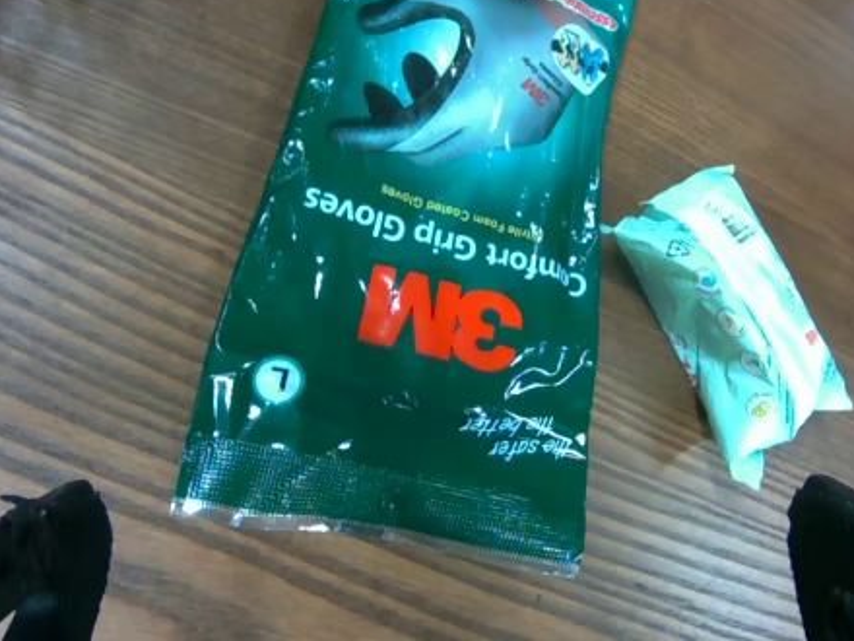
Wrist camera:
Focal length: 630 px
In a 1x2 grid whose cells are indexed by decreasing x, which cell contains the pale green packet at pixel column 697, row 245, column 1 or column 0? Column 0.
If you number the objects in this photo along a horizontal line so that the green glove pack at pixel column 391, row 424 gets a larger number than the pale green packet at pixel column 697, row 245, do you start counting from the right or left? Right.
